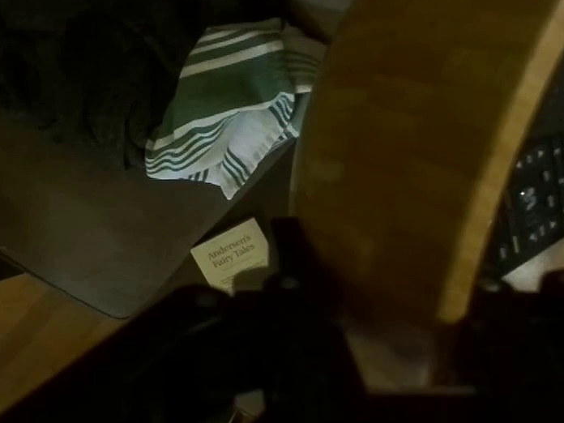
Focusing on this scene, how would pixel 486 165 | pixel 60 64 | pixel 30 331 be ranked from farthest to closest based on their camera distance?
pixel 30 331
pixel 60 64
pixel 486 165

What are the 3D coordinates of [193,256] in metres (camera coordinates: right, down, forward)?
(-0.155, 0.078, 1.024)

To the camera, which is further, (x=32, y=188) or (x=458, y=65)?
(x=32, y=188)

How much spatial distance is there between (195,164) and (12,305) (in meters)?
0.983

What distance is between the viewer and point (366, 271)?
5.10 inches

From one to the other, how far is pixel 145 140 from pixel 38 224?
0.883 ft

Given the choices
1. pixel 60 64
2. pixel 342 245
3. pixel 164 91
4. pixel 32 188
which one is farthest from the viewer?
pixel 32 188

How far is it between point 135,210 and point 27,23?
0.346m

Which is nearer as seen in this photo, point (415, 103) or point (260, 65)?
point (415, 103)

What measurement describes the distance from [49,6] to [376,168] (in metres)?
0.659

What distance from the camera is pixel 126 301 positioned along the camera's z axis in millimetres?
1043

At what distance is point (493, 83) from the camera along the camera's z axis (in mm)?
108

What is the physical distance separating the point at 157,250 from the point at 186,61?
0.370 m

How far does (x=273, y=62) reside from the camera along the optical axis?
70.2 cm

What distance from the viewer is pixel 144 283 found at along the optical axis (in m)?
1.023

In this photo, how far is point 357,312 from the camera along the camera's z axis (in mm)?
133

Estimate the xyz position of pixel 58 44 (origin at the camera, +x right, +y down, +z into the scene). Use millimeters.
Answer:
(-271, -202, 691)

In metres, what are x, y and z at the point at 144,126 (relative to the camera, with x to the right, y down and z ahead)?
(-0.186, -0.114, 0.784)

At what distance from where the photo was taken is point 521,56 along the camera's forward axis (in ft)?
0.345

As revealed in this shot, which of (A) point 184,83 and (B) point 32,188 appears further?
(B) point 32,188

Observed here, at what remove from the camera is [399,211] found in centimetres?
12.2

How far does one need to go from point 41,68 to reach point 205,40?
0.205 meters

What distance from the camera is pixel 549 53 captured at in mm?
104
